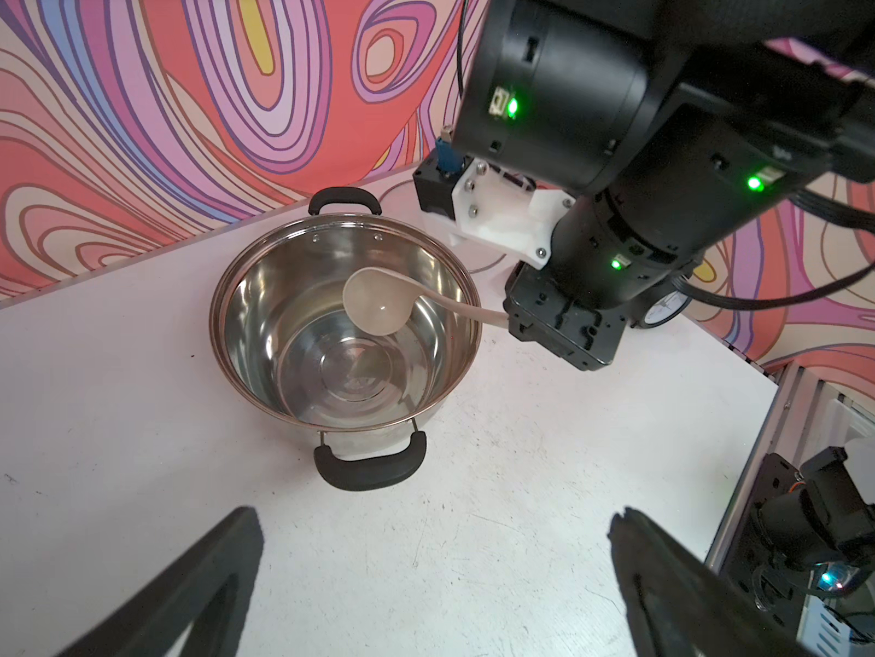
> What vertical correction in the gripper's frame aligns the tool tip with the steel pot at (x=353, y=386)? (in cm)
17 cm down
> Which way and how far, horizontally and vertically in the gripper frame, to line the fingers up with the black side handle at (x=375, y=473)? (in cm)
5 cm left, 12 cm down
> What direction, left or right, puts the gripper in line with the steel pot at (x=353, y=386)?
Left
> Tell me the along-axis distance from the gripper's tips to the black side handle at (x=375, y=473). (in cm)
Roughly 13 cm
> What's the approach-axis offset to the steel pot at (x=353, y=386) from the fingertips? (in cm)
Roughly 30 cm
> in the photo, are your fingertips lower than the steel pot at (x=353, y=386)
Yes
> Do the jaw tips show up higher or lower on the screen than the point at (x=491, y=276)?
Lower
